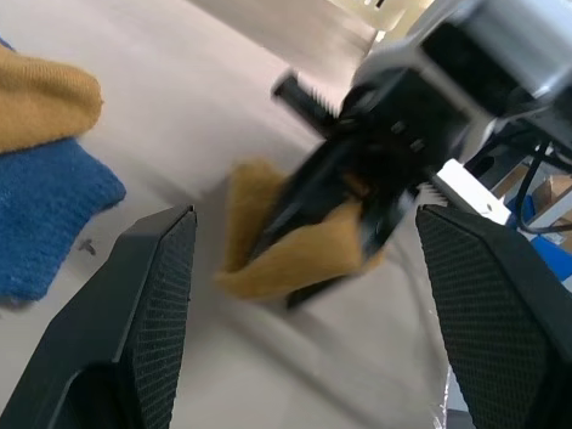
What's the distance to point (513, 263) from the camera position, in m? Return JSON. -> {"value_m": 0.073}
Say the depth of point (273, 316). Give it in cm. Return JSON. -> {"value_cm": 21.9}
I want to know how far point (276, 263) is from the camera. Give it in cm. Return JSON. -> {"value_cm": 15.9}
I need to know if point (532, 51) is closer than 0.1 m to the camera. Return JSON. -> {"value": false}
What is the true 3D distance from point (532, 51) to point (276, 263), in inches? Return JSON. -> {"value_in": 3.9}
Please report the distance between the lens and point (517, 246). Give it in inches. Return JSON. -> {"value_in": 3.1}
